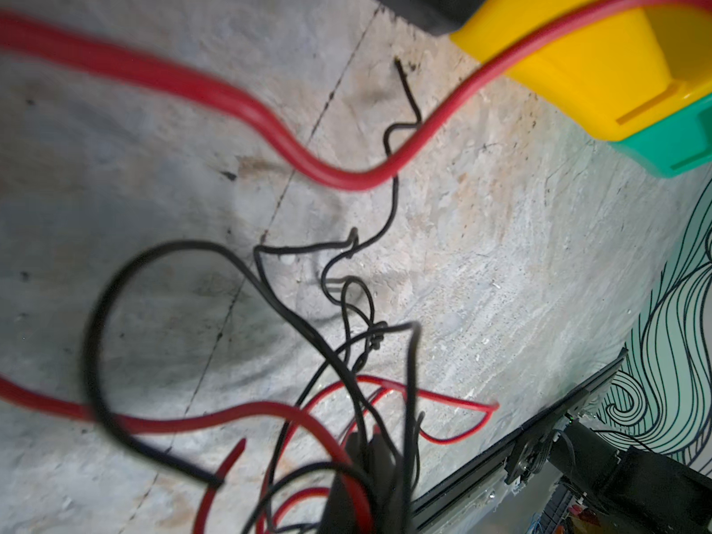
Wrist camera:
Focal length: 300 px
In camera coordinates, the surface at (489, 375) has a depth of 230 mm.
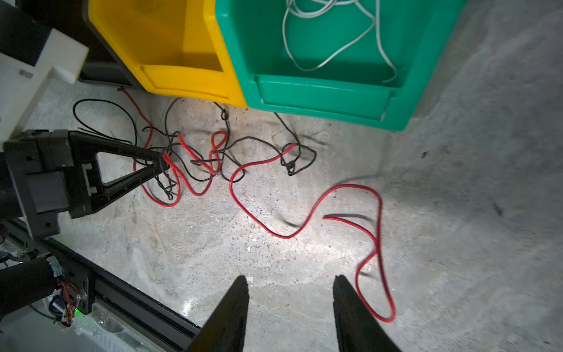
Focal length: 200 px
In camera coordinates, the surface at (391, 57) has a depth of 152 mm.
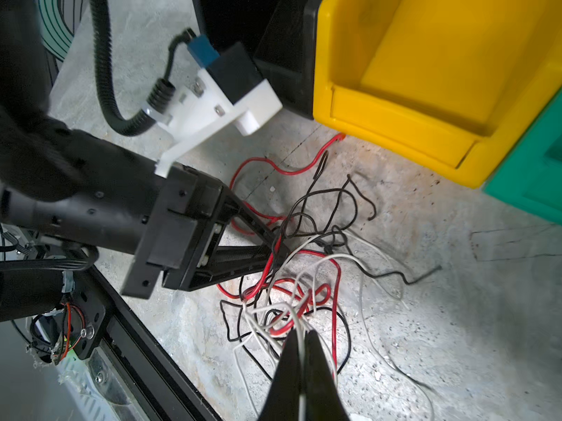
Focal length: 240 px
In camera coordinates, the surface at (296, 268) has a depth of 205 mm.
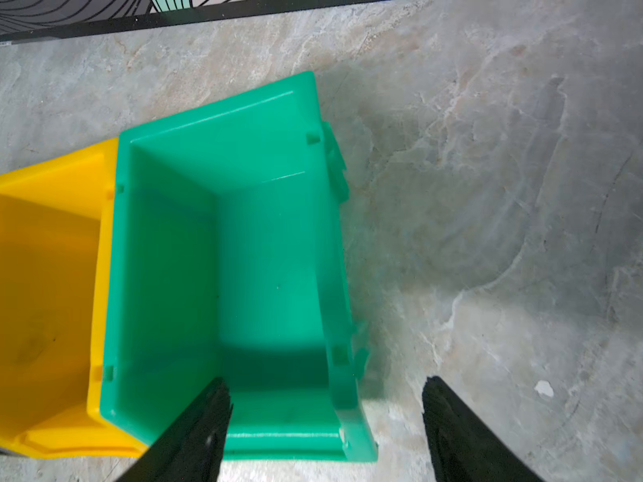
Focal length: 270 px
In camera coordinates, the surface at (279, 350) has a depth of 189 mm.
